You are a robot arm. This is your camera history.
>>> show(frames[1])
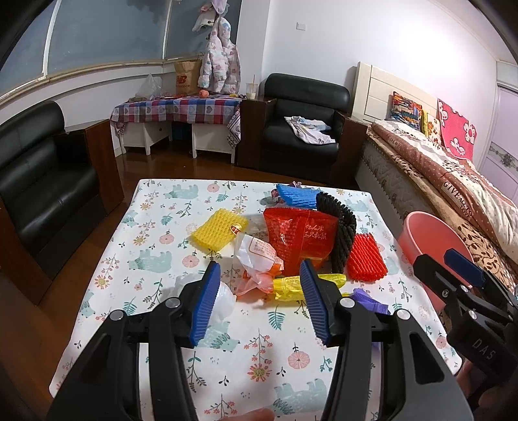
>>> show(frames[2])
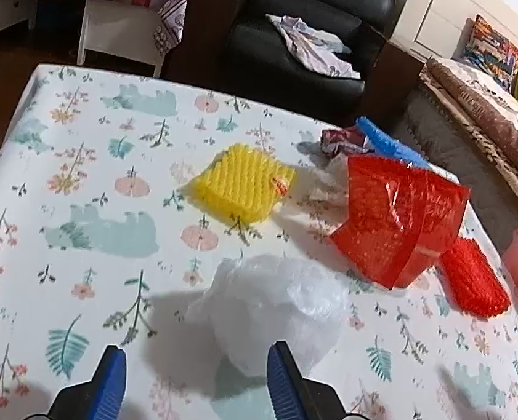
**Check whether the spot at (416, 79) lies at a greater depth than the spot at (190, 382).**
Yes

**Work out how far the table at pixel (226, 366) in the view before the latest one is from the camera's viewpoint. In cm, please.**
15 cm

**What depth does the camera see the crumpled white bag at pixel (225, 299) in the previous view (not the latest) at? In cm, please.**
17 cm

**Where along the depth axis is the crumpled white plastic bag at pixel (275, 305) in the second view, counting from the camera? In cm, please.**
15 cm

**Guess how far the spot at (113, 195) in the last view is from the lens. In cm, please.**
23 cm

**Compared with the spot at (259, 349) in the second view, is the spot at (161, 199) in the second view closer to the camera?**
No

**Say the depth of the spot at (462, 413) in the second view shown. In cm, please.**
20 cm

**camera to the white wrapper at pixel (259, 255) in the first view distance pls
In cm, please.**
22 cm

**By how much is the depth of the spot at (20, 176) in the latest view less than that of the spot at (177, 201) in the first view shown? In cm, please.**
15 cm

